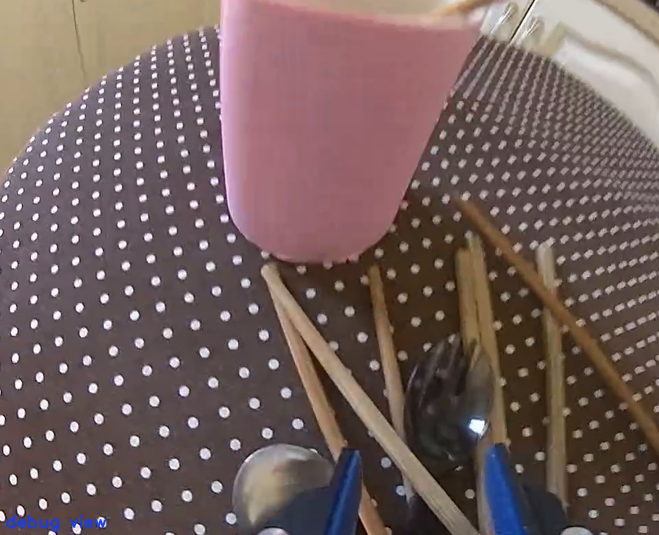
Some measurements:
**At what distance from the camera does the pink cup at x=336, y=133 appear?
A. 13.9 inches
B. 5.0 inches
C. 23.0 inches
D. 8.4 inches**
B

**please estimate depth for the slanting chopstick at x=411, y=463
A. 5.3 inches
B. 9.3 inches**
A

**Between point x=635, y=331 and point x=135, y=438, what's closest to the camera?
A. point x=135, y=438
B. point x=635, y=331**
A

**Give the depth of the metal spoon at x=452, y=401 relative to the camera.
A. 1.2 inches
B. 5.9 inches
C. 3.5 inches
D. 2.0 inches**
B

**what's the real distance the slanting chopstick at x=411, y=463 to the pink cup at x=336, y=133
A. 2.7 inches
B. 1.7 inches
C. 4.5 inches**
C

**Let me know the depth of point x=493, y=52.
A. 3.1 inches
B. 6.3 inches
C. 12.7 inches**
C

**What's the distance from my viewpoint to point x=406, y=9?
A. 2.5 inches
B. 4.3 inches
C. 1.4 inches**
B

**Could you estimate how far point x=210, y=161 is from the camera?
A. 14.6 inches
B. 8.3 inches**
B

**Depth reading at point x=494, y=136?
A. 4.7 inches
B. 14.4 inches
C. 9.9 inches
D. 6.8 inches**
C

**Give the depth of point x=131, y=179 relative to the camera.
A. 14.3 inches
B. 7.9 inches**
B

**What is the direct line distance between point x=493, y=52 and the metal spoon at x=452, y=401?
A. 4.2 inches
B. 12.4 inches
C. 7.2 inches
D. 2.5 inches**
B

